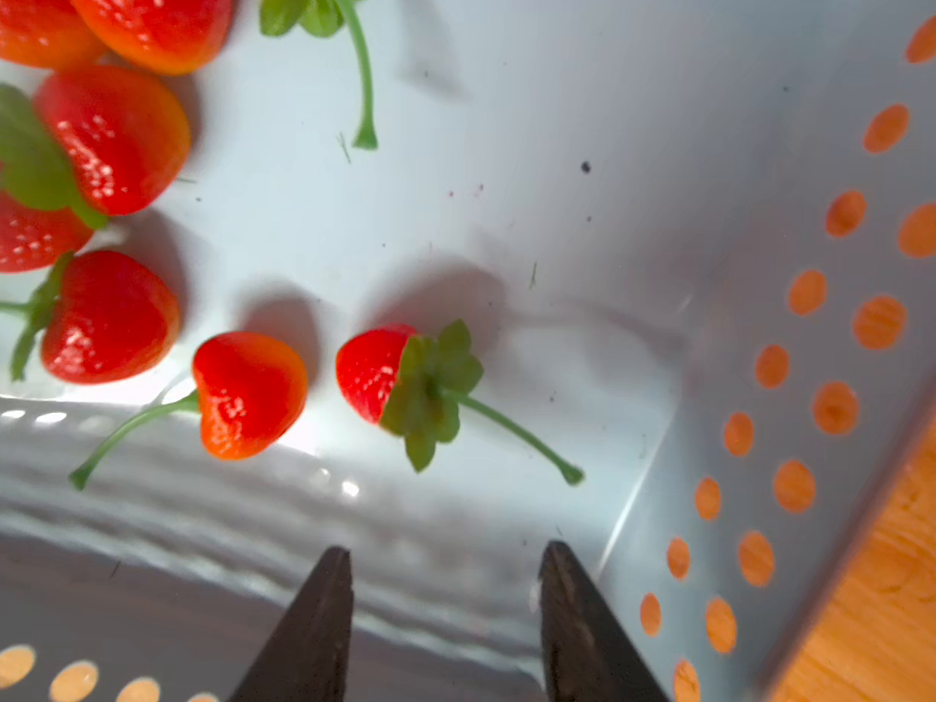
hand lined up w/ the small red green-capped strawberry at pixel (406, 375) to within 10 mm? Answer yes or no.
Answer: no
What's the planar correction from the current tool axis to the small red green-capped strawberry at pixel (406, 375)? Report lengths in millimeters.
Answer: 10 mm left, 27 mm up
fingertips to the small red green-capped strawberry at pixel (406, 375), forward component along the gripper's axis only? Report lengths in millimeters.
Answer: 22 mm
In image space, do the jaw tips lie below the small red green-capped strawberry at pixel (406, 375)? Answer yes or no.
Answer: yes
